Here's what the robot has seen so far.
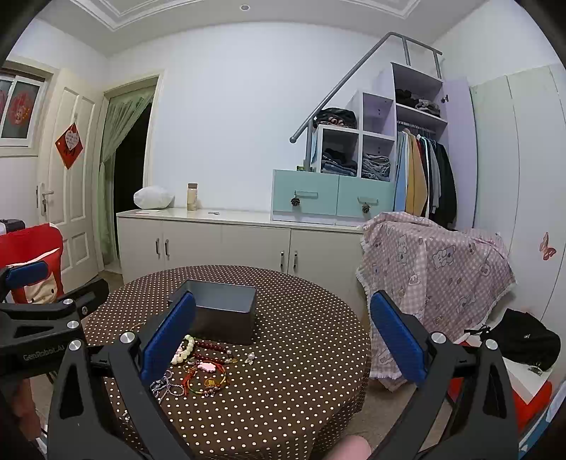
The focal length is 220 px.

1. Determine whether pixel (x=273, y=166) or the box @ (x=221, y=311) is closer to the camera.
The box @ (x=221, y=311).
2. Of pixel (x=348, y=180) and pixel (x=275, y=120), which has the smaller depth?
Pixel (x=348, y=180).
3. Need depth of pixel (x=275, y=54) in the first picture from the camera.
134.6cm.
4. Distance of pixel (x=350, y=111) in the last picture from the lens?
113.1cm.
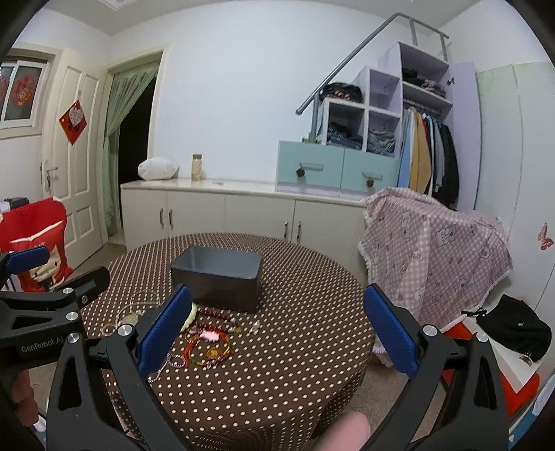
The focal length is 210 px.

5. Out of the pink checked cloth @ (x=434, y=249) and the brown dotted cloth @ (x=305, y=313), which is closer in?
The brown dotted cloth.
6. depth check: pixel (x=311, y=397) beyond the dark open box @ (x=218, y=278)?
Nope.
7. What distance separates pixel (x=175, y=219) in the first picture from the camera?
113.5cm.
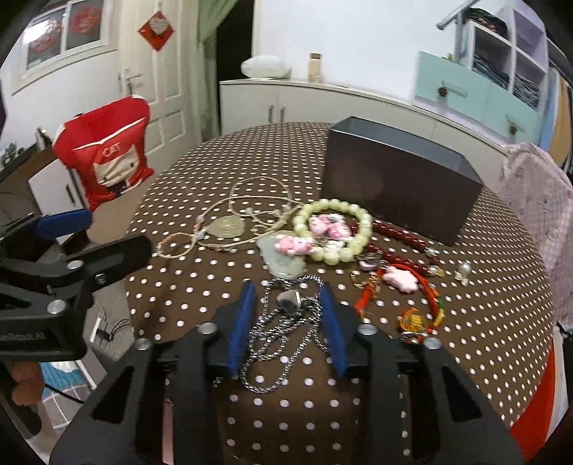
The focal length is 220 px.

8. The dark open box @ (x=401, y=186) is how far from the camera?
15.8cm.
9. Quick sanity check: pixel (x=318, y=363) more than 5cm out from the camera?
Yep.
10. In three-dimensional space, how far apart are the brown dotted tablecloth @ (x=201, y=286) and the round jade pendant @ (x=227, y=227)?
5.4cm.
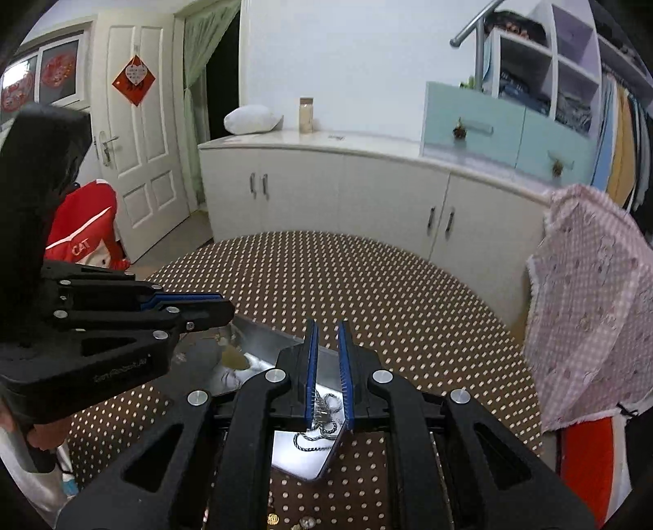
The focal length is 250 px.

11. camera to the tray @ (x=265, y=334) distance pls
19.4cm.
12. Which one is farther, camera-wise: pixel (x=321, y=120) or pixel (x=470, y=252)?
Pixel (x=321, y=120).
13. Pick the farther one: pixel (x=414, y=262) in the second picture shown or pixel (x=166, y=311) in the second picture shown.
Pixel (x=414, y=262) in the second picture shown.
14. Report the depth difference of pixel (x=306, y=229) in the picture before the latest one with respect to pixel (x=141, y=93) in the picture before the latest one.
-101.6cm.
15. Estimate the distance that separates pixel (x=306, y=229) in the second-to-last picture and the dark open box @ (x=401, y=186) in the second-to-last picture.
8.6cm.
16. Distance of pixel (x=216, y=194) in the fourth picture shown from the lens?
116.2cm.
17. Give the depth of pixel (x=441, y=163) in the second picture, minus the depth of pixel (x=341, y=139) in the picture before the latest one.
84.5cm.
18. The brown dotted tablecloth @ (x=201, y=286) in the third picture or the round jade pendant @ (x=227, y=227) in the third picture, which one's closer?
The brown dotted tablecloth.
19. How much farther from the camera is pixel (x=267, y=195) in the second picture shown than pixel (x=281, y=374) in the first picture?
85.1cm.
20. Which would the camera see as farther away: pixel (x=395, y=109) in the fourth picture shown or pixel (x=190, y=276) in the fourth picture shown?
Pixel (x=395, y=109) in the fourth picture shown.
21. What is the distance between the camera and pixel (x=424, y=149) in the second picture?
99.9cm.
